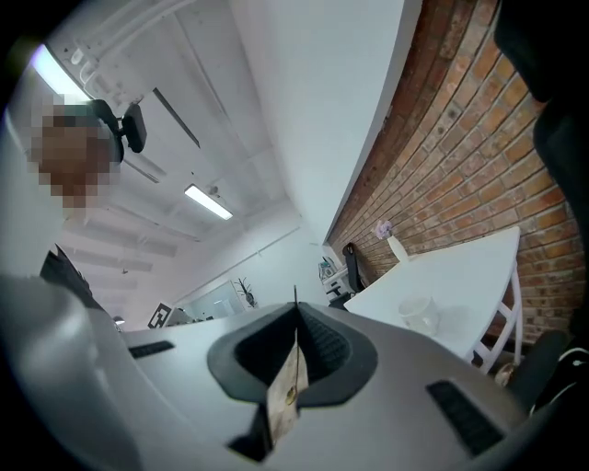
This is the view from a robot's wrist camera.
**please estimate depth for the spot at pixel column 289, row 162
Measure in meters. Answer in a sentence.**
Judging by eye, the spot at pixel column 289, row 162 is 1.95 m from the camera.

**how far the spot at pixel column 289, row 162 from the spot at pixel column 230, row 263
Measure in meters. Answer in a sentence.**
A straight line from the spot at pixel column 289, row 162 to the spot at pixel column 230, row 263 would be 2.99 m long.

**Between the spot at pixel column 200, row 197 and the spot at pixel column 230, row 263, how much farther out is the latter? Measure in meters. Answer in a sentence.**
The depth of the spot at pixel column 230, row 263 exceeds that of the spot at pixel column 200, row 197 by 1.52 m.

**From where this photo was taken, how far away is the spot at pixel column 196, row 283? Measure in meters. Answer in a sentence.**
In this image, the depth of the spot at pixel column 196, row 283 is roughly 3.46 m.

**Give me the depth of the spot at pixel column 412, row 155. Measure in meters. Answer in a sentence.**
Seen from the camera, the spot at pixel column 412, row 155 lies at a depth of 0.50 m.

**The spot at pixel column 333, row 190 nearer to the lens than the spot at pixel column 385, row 167? Reply YES or NO.**
NO

